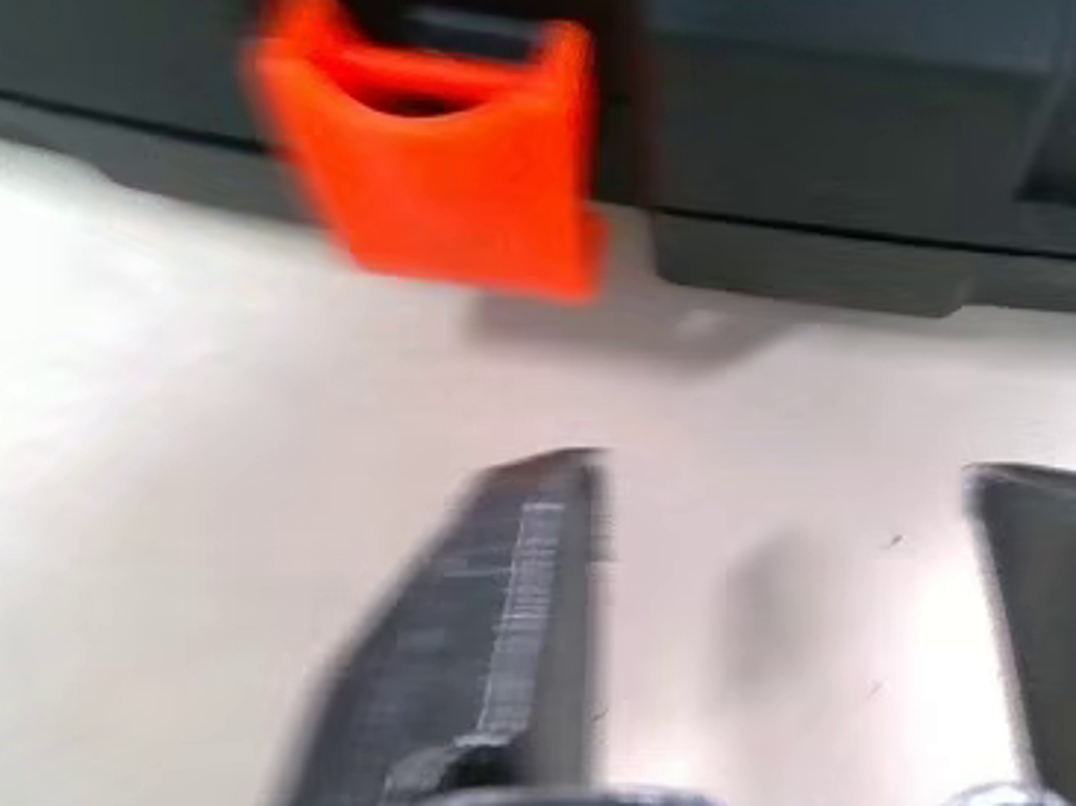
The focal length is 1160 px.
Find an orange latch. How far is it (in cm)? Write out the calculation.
Location: (442, 169)
Edge pixels: (270, 119), (585, 164)
Span in pixels = √((585 − 270)² + (164 − 119)²) = 318 px
True span ≈ 2.9 cm
Distance from the camera = focal length × true span ÷ span in pixels = 1160 × 2.9 ÷ 318 = 10.6 cm
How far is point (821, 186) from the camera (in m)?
0.12
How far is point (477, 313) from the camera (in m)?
0.15
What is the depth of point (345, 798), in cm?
6.2
